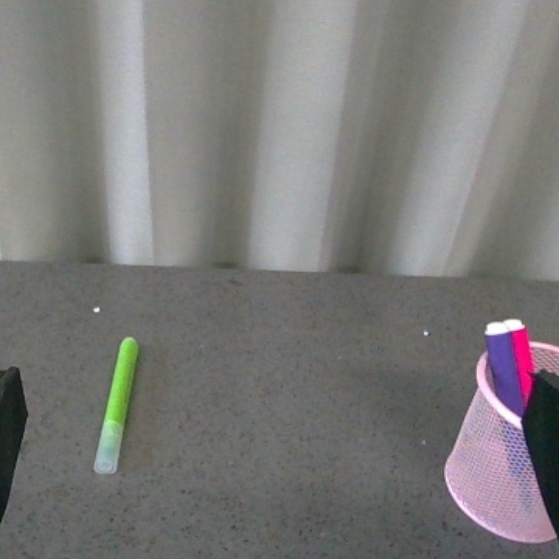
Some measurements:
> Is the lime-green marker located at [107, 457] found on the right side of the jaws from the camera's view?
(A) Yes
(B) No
B
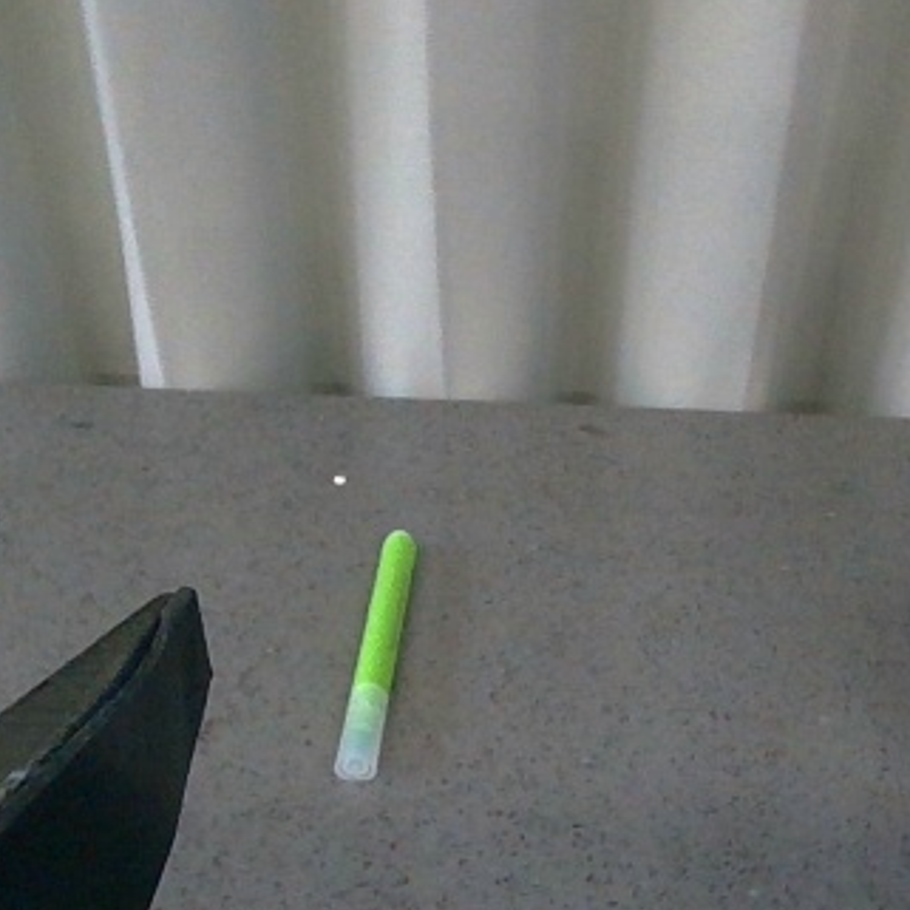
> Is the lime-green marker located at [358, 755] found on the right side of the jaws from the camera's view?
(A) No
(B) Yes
A
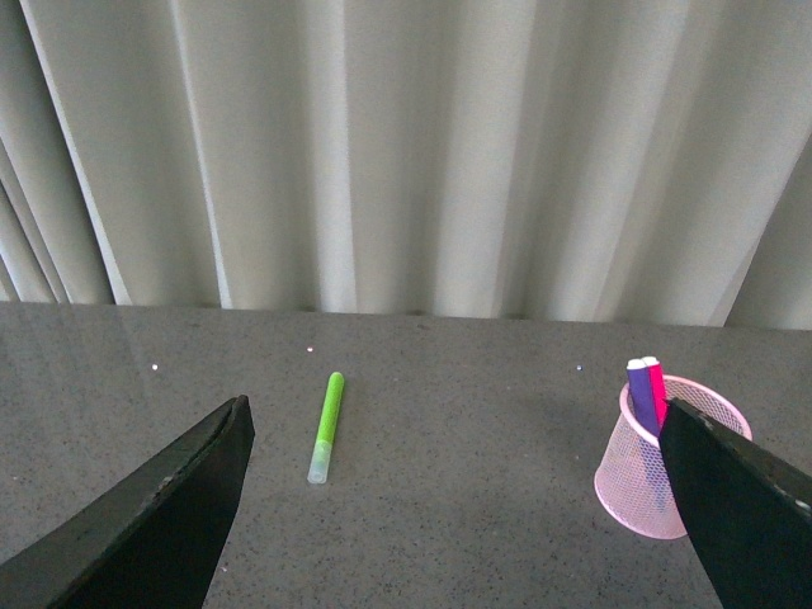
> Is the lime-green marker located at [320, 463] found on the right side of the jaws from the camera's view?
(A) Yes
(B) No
B
